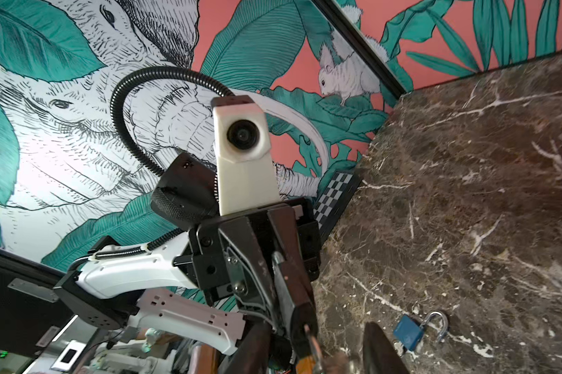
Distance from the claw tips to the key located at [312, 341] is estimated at 0.6cm.
